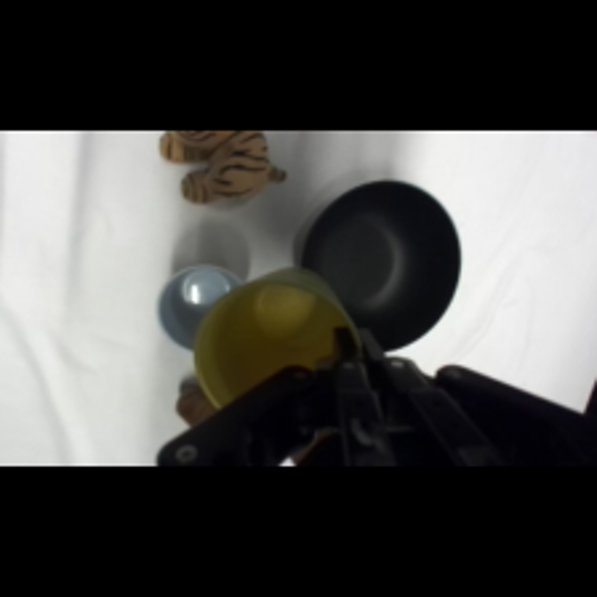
Does the black bowl at x=379, y=257 lie beyond 70 cm of the camera? Answer in JSON.
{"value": false}

Tell me the distance between the camera and the point at x=387, y=369. Use cm. Answer in JSON.
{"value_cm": 11.5}

What's the depth of the yellow cup at x=270, y=337 in this frame in cm? Answer in JSON.
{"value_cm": 21.3}

The point at x=257, y=249 or the point at x=169, y=145, farther from camera? Answer in JSON.
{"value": "point at x=257, y=249"}

How far away from the viewer does the point at x=267, y=369 sit in cm? Answer in JSON.
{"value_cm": 19.6}

Distance from the black bowl at x=379, y=257 to the yellow cup at x=270, y=337 in cm? Answer in JSON.
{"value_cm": 21.9}

